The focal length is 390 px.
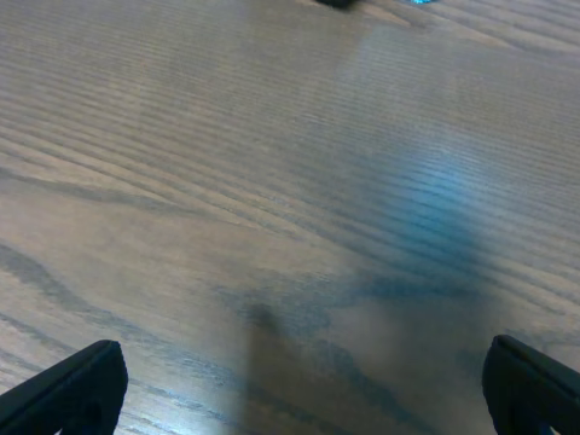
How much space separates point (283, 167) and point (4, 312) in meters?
0.156

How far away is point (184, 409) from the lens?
0.170 metres

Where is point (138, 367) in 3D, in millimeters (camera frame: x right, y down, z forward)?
(-68, 68, 178)

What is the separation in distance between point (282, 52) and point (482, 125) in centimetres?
13.6

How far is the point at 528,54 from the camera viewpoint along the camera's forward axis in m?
0.257

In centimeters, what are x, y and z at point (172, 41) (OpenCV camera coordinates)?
(-8.0, -12.0, 26.7)

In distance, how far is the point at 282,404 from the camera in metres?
0.170

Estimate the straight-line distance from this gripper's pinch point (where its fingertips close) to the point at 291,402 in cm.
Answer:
8.8

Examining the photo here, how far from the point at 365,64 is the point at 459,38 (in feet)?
0.233

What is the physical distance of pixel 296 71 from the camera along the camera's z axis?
0.253 meters

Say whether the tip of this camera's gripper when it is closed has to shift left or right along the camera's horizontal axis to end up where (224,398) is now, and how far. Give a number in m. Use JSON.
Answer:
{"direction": "left", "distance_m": 0.030}

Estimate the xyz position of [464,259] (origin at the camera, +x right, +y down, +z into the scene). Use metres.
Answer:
(0.088, 0.021, 0.196)

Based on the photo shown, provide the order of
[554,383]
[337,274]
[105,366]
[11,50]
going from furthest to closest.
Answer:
[11,50]
[337,274]
[105,366]
[554,383]

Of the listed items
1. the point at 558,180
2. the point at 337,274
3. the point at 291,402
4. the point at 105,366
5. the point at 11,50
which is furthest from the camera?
the point at 11,50

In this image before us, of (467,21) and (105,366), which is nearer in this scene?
(105,366)

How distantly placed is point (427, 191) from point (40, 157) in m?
0.221

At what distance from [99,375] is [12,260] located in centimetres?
14.9

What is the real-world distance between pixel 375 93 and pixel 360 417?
0.598ft

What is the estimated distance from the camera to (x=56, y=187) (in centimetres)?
21.9

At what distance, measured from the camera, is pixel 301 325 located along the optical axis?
184 mm

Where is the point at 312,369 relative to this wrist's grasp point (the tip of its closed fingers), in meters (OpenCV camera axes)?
(0.009, 0.034, 0.081)

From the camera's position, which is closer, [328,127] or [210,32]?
[328,127]

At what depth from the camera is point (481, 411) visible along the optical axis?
0.166m

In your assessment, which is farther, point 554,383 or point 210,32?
point 210,32

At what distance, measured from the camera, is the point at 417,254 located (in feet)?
0.650

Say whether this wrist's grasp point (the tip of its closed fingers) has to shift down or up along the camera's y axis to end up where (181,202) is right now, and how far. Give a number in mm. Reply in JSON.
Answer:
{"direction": "up", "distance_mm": 42}

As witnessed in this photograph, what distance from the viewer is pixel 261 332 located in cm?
18.3
